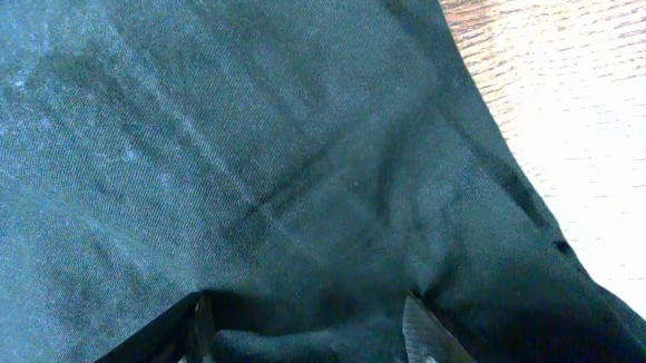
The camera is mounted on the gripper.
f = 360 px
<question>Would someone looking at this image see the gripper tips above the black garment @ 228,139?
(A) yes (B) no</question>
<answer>(B) no</answer>
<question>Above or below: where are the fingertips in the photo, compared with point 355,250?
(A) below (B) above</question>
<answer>(A) below</answer>
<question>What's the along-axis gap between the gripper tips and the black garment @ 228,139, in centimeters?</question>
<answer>1.8 centimeters</answer>
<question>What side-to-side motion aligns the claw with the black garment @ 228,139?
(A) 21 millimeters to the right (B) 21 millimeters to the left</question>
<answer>(B) 21 millimeters to the left</answer>
